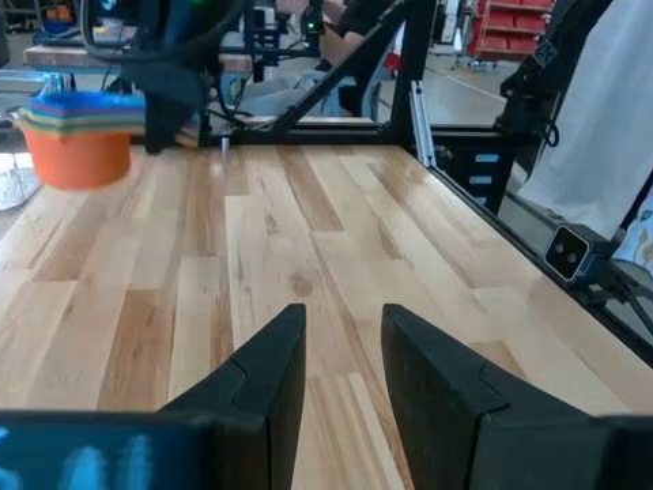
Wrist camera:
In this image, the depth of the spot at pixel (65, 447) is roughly 35 mm.
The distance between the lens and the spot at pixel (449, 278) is 440 mm.
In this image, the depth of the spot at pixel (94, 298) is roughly 363 mm.
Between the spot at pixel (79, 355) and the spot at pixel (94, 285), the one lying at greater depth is the spot at pixel (94, 285).
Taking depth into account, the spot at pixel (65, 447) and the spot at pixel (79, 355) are 321 mm apart.
